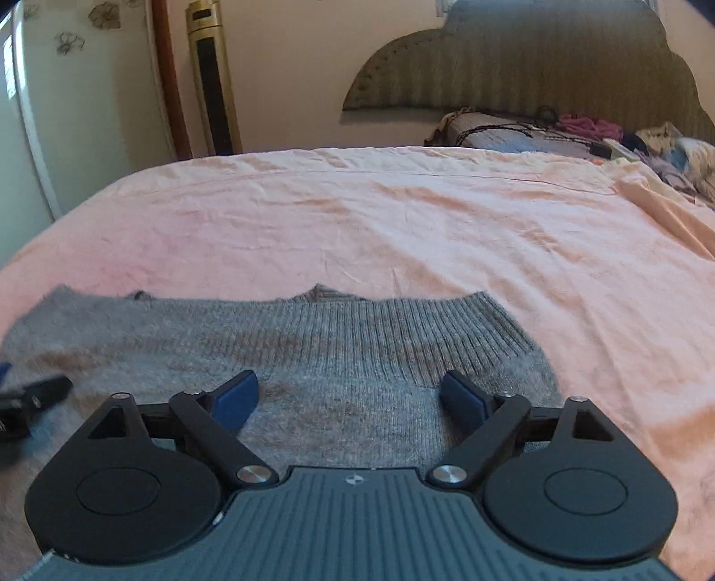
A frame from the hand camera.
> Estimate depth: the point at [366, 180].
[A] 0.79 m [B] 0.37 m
B
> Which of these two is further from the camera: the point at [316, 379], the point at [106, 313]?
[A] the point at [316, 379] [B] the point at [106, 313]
B
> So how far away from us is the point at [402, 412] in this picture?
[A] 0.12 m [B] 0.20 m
A
